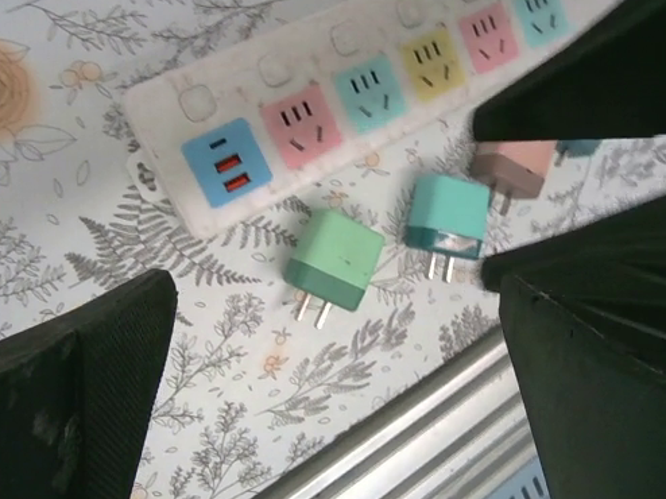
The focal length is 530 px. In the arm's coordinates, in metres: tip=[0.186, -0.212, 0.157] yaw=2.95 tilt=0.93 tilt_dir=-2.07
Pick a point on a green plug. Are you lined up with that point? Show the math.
Green plug: pixel (333, 259)
Going straight down, the gripper lands at: (236, 249)
Offset right in the image ≈ 0.047 m
Offset up in the image ≈ -0.005 m
Image right, in the arm's axes = (cos(yaw), sin(yaw)) = (cos(2.95), sin(2.95)) = (-0.982, 0.190)
Image up, in the arm's axes = (-sin(yaw), cos(yaw)) = (-0.190, -0.982)
Move = offset right · image right + offset up · image up = 0.047 · (-0.982, 0.190) + (-0.005) · (-0.190, -0.982) = (-0.045, 0.014) m
Target = tip + move = (0.186, -0.212) + (-0.045, 0.014) = (0.141, -0.198) m
Distance to move = √((-0.045)² + 0.014²) = 0.047 m
Lined up (within 0.02 m)? 0.047 ≥ 0.02, so no
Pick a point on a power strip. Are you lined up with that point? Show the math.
Power strip: pixel (309, 113)
Going straight down, the gripper lands at: (236, 249)
Offset right in the image ≈ 0.030 m
Offset up in the image ≈ 0.070 m
Image right, in the arm's axes = (cos(yaw), sin(yaw)) = (cos(2.95), sin(2.95)) = (-0.982, 0.190)
Image up, in the arm's axes = (-sin(yaw), cos(yaw)) = (-0.190, -0.982)
Move = offset right · image right + offset up · image up = 0.030 · (-0.982, 0.190) + 0.070 · (-0.190, -0.982) = (-0.043, -0.063) m
Target = tip + move = (0.186, -0.212) + (-0.043, -0.063) = (0.143, -0.275) m
Distance to move = √((-0.043)² + (-0.063)²) = 0.076 m
Lined up (within 0.02 m)? 0.076 ≥ 0.02, so no
